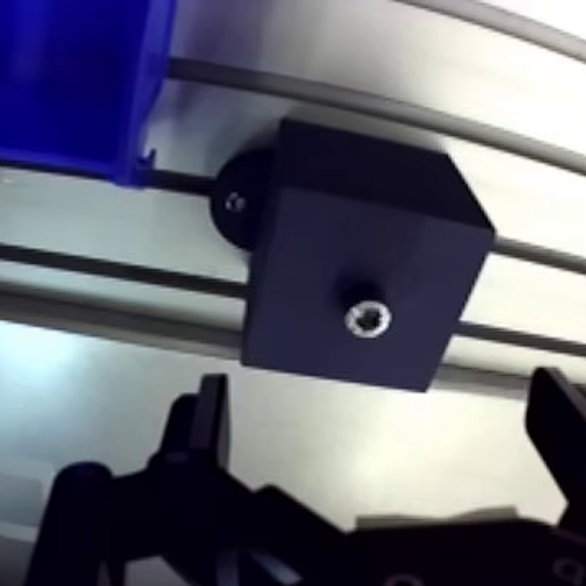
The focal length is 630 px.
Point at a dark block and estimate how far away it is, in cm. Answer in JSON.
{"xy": [309, 214], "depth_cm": 19.9}
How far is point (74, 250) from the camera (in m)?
0.28
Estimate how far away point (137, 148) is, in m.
0.19
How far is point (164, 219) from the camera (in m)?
0.28
